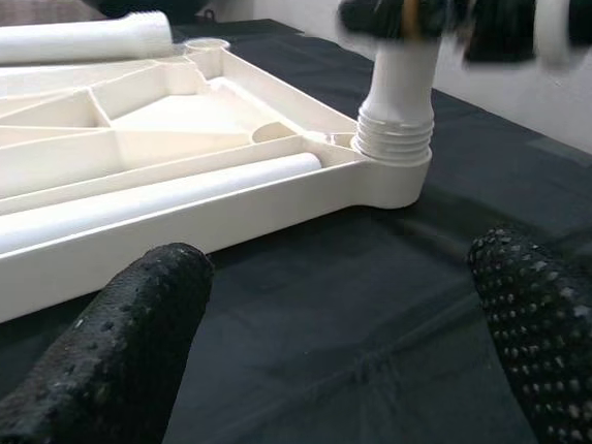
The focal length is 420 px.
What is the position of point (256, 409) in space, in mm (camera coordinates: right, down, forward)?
(-17, 80, 180)

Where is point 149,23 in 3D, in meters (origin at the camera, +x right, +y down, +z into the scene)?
(-0.163, -0.221, 0.468)

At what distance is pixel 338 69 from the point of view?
60.7cm

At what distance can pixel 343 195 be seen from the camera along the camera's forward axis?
0.946 ft

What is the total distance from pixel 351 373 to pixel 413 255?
0.10 metres

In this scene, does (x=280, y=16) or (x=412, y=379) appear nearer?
(x=412, y=379)

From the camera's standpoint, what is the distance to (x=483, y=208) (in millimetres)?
317

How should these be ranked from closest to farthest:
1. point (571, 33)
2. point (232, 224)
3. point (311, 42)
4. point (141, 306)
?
point (141, 306) → point (571, 33) → point (232, 224) → point (311, 42)

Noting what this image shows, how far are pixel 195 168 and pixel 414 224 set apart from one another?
15.5 cm

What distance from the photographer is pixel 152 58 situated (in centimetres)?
46.5

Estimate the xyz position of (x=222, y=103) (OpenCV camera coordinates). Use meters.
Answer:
(-0.076, -0.124, 0.441)

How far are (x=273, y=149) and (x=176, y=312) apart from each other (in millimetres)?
234

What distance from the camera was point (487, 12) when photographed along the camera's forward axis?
0.21 metres

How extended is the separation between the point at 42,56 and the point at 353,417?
48.0cm

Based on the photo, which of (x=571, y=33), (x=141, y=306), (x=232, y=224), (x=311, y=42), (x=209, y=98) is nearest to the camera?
(x=141, y=306)

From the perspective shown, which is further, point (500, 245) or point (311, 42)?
point (311, 42)

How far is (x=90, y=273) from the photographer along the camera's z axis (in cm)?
21.5

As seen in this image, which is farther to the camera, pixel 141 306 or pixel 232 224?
pixel 232 224

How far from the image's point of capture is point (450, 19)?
0.712ft

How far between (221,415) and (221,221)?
4.17 inches

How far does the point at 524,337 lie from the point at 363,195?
224mm

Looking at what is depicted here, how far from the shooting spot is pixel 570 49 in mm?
192

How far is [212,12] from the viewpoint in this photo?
100.4 cm
